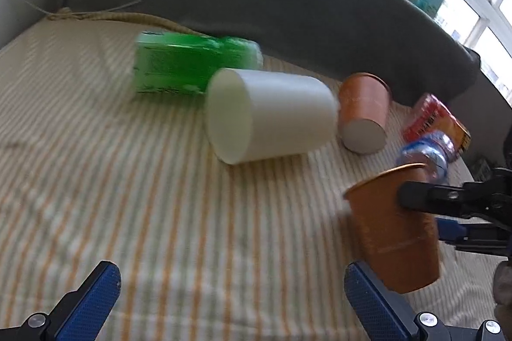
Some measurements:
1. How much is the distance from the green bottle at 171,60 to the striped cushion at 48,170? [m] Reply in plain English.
The vector from the green bottle at 171,60 to the striped cushion at 48,170 has a length of 0.139 m.
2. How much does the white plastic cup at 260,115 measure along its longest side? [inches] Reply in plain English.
End to end, the white plastic cup at 260,115 spans about 4.4 in.
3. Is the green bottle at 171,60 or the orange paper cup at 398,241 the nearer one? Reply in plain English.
In the depth comparison of the green bottle at 171,60 and the orange paper cup at 398,241, the closer one is the orange paper cup.
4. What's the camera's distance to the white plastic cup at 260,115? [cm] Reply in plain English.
From the lens, the white plastic cup at 260,115 is about 17.1 cm away.
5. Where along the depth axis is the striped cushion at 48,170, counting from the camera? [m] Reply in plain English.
Looking through the camera, the striped cushion at 48,170 is about 0.163 m away.
